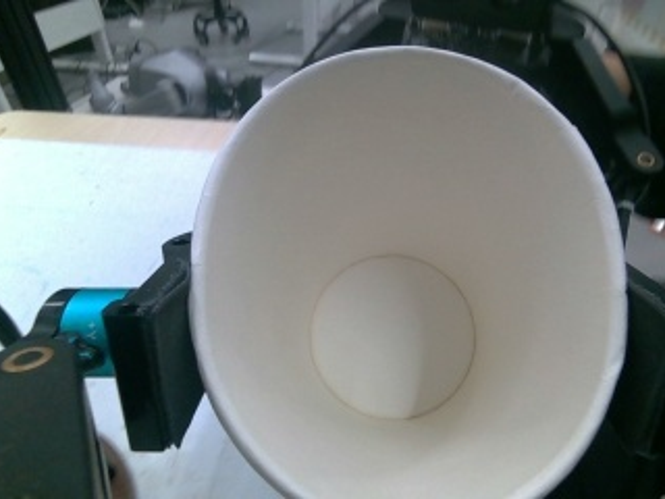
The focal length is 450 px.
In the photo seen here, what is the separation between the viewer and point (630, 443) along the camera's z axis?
0.076m

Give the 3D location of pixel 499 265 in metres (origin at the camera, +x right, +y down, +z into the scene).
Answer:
(0.042, 0.004, 0.111)

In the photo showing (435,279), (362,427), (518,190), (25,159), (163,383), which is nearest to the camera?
(163,383)

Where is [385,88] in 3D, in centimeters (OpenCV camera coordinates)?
(1.1, -3.3, 9.2)

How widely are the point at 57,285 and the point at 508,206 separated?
32.8 centimetres

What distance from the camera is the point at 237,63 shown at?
249.6 cm

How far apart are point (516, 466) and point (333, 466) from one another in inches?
1.26

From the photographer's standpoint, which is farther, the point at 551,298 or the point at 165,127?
the point at 165,127

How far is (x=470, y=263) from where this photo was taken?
0.125 m

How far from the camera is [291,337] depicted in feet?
0.407

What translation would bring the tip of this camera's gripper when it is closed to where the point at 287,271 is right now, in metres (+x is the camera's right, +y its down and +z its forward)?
(-0.024, -0.002, 0.001)

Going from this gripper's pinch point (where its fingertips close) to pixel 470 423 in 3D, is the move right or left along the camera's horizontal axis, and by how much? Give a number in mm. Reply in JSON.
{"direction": "right", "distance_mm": 19}

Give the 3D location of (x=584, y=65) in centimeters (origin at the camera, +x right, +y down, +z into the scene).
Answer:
(8.3, -6.1, 14.5)

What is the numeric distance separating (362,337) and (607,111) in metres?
0.105

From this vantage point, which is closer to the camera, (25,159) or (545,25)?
(545,25)

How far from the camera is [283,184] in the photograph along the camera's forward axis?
0.096 meters

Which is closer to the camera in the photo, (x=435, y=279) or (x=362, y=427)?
(x=362, y=427)

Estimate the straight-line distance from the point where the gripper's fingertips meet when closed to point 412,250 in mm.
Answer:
30

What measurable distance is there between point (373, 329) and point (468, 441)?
0.187 ft

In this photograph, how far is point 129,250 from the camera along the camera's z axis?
35.6cm

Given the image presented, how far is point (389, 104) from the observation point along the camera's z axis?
0.308 ft

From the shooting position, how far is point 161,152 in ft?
1.572

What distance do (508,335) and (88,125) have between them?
0.577 m

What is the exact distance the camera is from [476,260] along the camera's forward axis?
122mm

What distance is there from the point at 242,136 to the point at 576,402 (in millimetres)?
78

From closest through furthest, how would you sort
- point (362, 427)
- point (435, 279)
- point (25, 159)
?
point (362, 427), point (435, 279), point (25, 159)

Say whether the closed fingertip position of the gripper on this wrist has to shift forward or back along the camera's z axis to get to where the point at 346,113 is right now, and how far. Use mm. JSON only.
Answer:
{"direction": "back", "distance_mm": 19}
